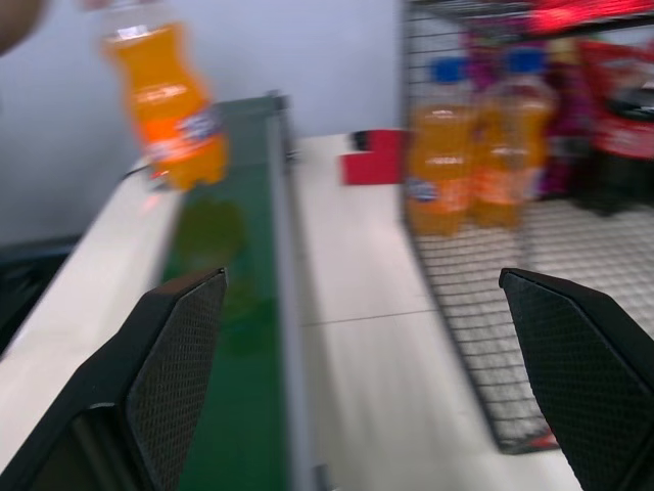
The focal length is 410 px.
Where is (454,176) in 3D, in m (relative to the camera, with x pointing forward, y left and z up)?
(0.374, -0.118, 0.066)

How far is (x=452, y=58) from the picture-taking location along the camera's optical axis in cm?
33.1

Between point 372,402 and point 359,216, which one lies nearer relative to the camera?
point 372,402

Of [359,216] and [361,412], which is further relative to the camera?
[359,216]

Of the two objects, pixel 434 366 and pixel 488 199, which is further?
pixel 488 199

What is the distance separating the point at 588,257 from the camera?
38.6cm

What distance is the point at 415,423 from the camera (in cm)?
26.2

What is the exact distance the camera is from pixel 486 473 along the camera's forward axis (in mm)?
233

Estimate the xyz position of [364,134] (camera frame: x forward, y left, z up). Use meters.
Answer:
(0.586, -0.054, 0.163)

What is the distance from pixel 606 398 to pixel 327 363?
25.7 cm

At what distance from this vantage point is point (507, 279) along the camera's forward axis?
102 millimetres

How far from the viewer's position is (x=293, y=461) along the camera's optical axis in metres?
0.178

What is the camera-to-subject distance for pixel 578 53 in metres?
0.417

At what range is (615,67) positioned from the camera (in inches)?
15.25

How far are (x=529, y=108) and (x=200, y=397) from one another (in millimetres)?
368

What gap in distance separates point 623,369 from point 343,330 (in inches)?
10.90

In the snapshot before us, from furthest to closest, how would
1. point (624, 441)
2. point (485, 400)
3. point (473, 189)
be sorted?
1. point (473, 189)
2. point (485, 400)
3. point (624, 441)

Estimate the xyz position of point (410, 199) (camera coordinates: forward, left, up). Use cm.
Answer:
(40.1, -8.2, 4.7)

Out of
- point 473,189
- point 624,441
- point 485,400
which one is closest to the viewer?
point 624,441

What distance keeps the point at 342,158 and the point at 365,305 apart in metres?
0.260

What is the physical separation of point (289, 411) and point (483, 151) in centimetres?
29.4

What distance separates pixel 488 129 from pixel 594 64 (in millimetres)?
151

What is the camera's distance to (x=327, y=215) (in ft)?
1.483
